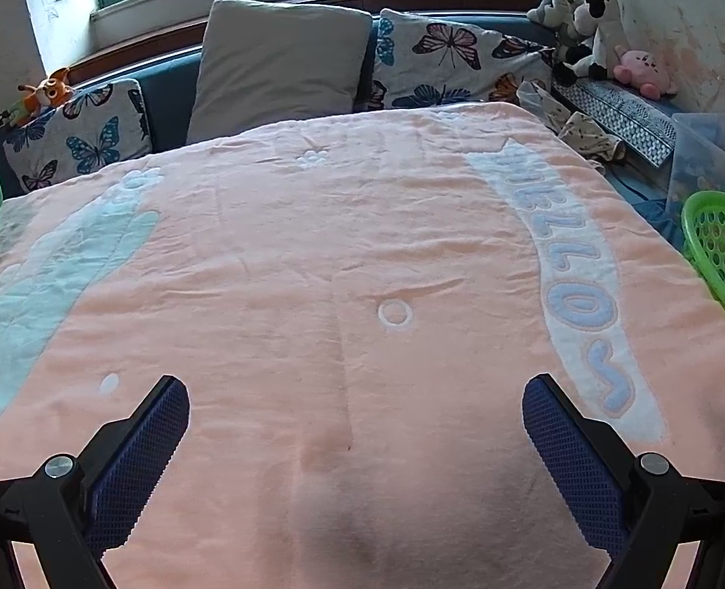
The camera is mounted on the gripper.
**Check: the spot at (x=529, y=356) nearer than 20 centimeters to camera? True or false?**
false

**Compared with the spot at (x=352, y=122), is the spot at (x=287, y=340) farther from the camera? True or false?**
false

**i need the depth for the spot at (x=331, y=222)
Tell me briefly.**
That's 39.1 centimeters.

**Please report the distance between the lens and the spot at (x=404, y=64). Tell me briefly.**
I'd say 109.6 centimeters.

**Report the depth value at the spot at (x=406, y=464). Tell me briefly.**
Looks like 21.9 centimeters.

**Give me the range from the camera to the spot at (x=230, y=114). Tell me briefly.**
I'd estimate 107.9 centimeters.

